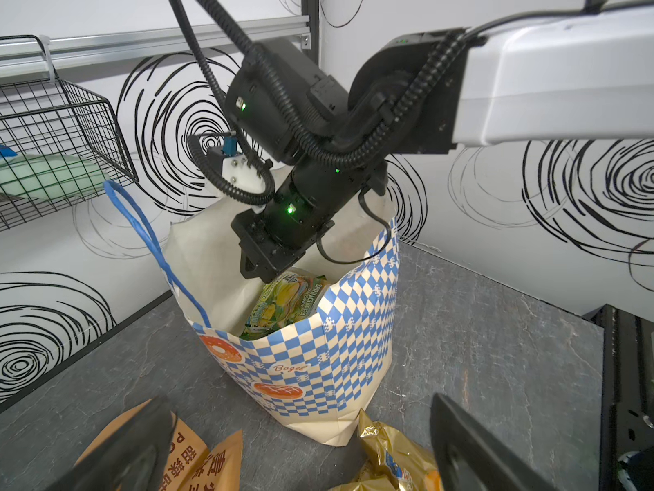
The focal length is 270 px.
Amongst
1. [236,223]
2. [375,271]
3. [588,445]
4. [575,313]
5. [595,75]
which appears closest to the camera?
[595,75]

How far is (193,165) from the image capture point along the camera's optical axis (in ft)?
1.826

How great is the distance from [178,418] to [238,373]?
0.634ft

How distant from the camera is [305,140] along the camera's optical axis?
0.650 ft

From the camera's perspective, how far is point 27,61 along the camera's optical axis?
0.297 m

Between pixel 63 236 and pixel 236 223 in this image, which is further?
pixel 63 236

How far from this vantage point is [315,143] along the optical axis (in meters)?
0.199

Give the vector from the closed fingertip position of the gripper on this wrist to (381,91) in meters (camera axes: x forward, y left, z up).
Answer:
(0.070, -0.040, 0.135)

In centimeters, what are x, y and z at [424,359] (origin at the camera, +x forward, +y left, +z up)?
(48.1, -16.3, -18.2)

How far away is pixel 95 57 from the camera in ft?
1.138

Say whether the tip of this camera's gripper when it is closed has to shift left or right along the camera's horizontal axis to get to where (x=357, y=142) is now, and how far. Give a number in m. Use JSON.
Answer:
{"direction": "right", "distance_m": 0.028}

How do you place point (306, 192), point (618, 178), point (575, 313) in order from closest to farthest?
1. point (306, 192)
2. point (618, 178)
3. point (575, 313)

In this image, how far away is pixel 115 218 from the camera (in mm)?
472

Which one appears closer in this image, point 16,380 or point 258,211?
point 258,211

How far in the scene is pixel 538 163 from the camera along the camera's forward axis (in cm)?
53.6

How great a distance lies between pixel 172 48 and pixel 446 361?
2.165 feet

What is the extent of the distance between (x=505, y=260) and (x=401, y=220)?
248 mm

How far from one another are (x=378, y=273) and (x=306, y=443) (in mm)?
261

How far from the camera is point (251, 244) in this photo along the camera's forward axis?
0.252m

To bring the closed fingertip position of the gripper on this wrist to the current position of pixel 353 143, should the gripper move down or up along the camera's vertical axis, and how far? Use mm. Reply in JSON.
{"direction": "up", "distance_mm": 114}

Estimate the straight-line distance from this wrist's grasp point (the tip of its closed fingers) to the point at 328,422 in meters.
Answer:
0.305

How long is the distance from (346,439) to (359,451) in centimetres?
2.2

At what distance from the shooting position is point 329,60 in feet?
2.228

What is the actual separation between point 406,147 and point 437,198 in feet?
1.755

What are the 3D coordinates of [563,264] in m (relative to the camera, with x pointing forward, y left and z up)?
(0.590, -0.467, -0.035)

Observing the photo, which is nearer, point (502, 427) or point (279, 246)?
point (279, 246)

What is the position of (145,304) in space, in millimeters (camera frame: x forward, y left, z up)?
(566, 402, -122)
